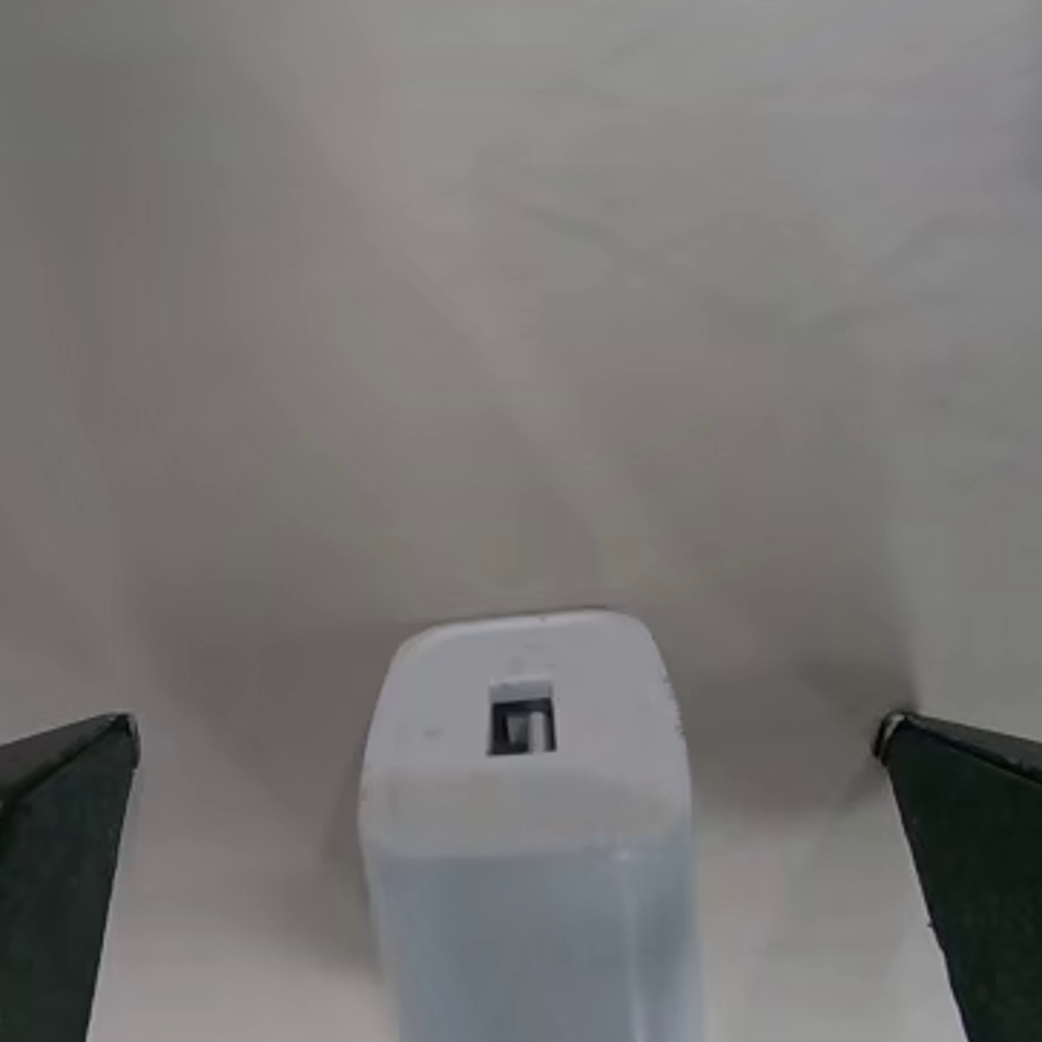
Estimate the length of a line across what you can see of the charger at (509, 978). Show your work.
Real size: about 2.4 cm
Edges: (390, 984), (696, 970)
Apparent size = sqrt((696 - 390)^2 + (984 - 970)^2) = 306 px
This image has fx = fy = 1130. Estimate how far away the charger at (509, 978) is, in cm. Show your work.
Depth = focal length * real size / apparent size = 1130 * 2.4 / 306 = 8.9 cm
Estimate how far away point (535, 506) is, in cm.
9.7
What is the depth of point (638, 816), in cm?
8.3
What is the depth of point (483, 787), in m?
0.086
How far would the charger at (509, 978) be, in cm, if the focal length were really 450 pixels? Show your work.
Depth = focal length * real size / apparent size = 450 * 2.4 / 306 = 3.5 cm
